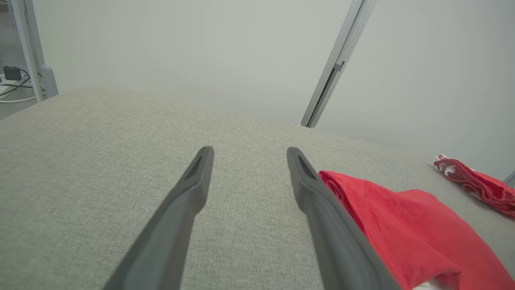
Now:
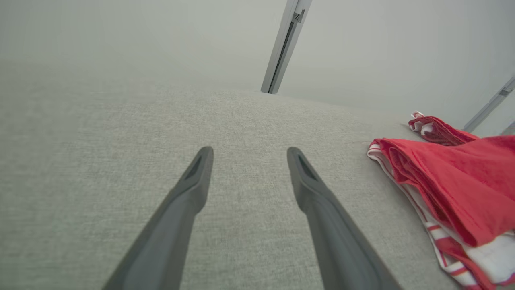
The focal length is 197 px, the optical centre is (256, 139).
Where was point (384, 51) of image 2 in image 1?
[417, 98]
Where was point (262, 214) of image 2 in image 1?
hidden
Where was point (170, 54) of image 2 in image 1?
[232, 91]
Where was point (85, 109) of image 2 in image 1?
[198, 129]
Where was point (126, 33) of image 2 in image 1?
[203, 73]
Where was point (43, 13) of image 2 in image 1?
[148, 55]
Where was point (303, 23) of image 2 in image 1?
[342, 73]
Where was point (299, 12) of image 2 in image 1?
[339, 63]
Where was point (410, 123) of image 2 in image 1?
[435, 164]
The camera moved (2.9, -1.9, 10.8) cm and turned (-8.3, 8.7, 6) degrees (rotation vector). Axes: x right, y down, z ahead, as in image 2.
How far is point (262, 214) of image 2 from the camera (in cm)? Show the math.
In image 1: hidden, so can't triangulate
Depth: about 15.6 cm
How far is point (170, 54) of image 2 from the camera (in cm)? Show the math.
In image 1: (232, 91)
Lens distortion: small
Corrected for the turn = (232, 91) rotated by (8.3, -8.7, -6) degrees = (192, 62)
Shift in x = 192 - 170 = 22 px
Pixels from centre = 192 - 256 = -64 px
Depth = (focal length * move right - pixels from centre * move ahead) / shift = (197 * 2.9 - (-64) * 10.8) / 22 = (571.3 - (-691.2)) / 22 = 1262.5 / 22 = 57.4 cm
